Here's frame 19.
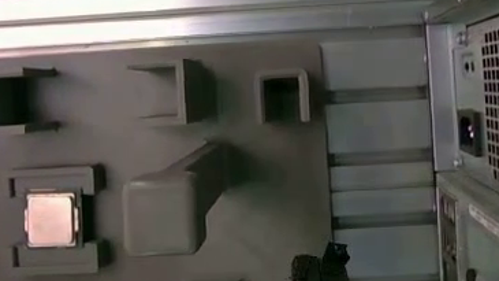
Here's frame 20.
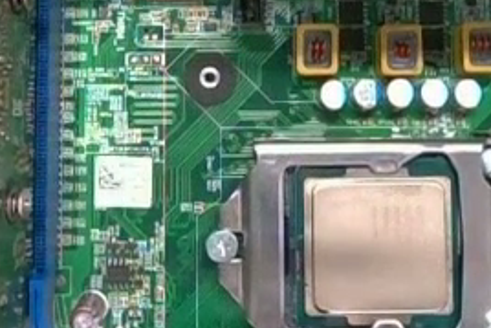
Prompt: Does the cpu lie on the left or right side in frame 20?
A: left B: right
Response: B

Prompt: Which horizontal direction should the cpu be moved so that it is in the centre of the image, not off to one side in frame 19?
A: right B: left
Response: A

